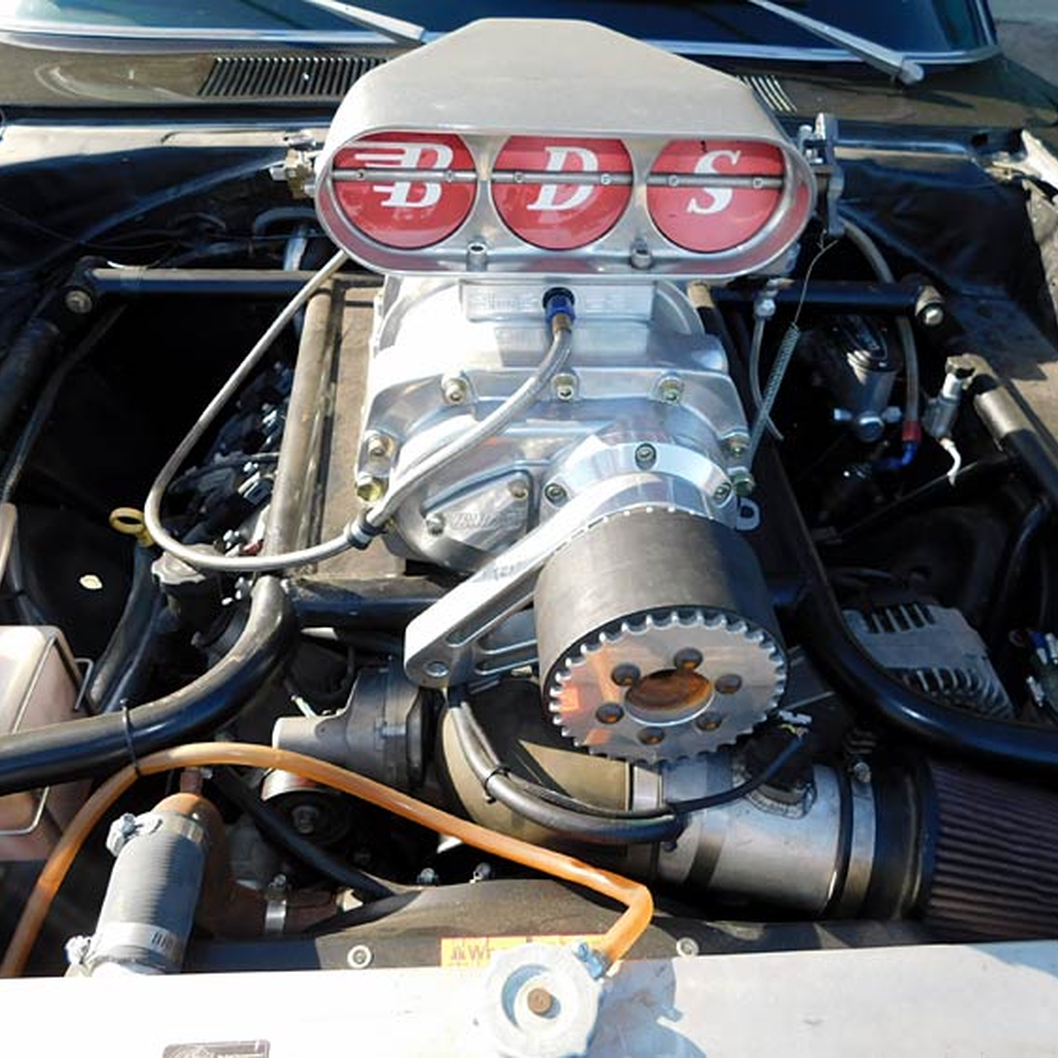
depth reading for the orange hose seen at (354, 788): 81 centimetres
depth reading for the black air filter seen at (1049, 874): 81 centimetres
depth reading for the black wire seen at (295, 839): 85 centimetres
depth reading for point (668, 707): 75 centimetres
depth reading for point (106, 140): 124 centimetres
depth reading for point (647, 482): 76 centimetres
